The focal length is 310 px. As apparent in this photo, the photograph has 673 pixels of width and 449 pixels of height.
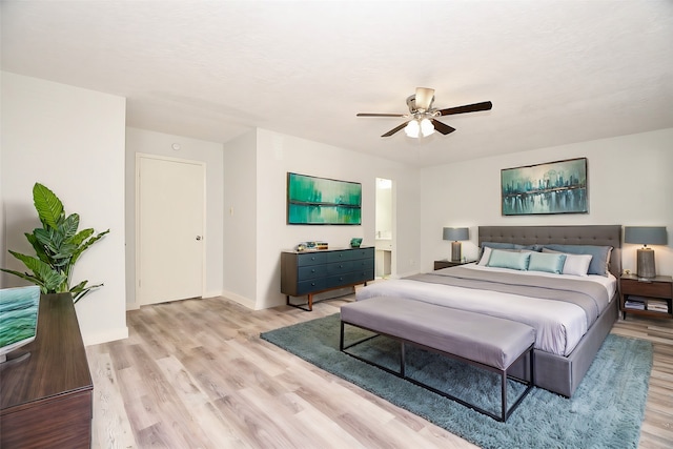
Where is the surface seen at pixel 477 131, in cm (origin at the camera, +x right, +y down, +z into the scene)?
(194, -127, 422)

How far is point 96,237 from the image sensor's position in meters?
2.93

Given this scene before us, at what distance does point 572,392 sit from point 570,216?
3.66 meters

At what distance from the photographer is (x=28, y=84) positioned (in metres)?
2.74

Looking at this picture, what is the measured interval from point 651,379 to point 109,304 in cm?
478

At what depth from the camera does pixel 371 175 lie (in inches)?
229

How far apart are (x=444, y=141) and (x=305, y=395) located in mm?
4026

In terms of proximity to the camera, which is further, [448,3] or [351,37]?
[351,37]

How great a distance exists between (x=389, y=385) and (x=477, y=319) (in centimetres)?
82

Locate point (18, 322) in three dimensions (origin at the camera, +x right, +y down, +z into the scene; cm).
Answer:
(-112, 34, 108)

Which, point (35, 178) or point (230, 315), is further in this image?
point (230, 315)

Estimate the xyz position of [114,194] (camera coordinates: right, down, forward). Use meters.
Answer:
(-2.26, -0.31, 3.12)

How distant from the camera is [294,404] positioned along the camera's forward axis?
2.03 metres

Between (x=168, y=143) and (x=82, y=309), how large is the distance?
252cm

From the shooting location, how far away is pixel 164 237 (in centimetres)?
448

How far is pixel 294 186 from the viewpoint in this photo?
4.59m

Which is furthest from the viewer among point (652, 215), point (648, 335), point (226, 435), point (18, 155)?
point (652, 215)

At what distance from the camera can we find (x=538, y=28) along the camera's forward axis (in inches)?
79.7

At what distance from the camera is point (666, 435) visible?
67.8 inches

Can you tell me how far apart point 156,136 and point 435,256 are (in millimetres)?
5487

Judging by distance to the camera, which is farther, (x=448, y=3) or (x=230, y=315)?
(x=230, y=315)

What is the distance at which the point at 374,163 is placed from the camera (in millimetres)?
5859

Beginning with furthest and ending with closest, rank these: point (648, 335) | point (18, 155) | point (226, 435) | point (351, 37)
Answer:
point (648, 335)
point (18, 155)
point (351, 37)
point (226, 435)
